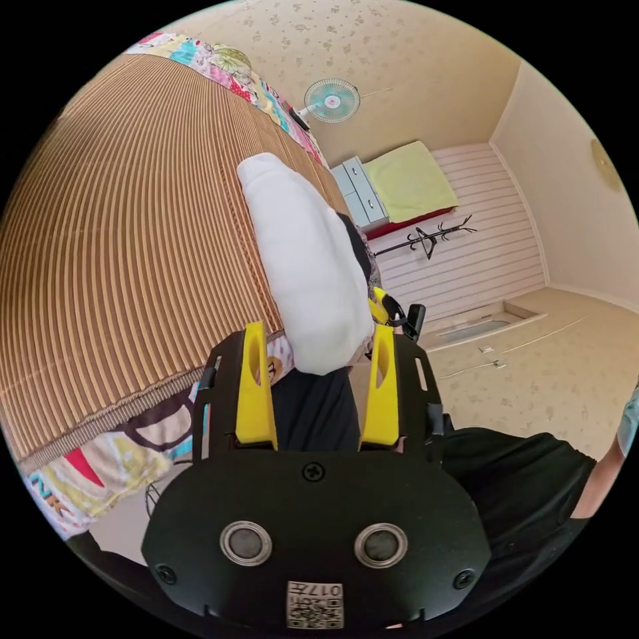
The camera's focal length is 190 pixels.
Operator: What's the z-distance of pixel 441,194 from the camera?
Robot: It's 215.0 cm away.
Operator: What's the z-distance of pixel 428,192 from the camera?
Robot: It's 221.8 cm away.
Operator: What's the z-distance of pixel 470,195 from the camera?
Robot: It's 216.6 cm away.
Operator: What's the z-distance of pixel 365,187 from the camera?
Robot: It's 238.2 cm away.
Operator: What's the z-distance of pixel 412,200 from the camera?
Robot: It's 235.4 cm away.
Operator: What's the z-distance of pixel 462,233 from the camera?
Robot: It's 246.5 cm away.
